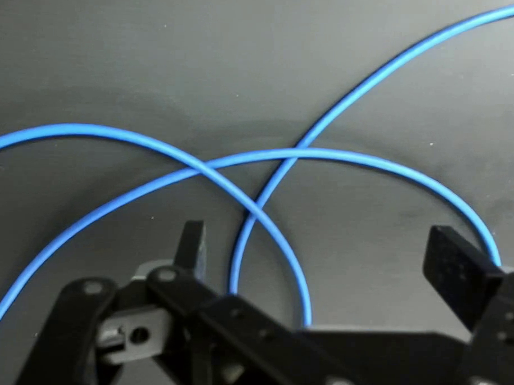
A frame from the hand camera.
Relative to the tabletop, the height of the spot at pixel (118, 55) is 0 centimetres.
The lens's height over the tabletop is 25 centimetres.
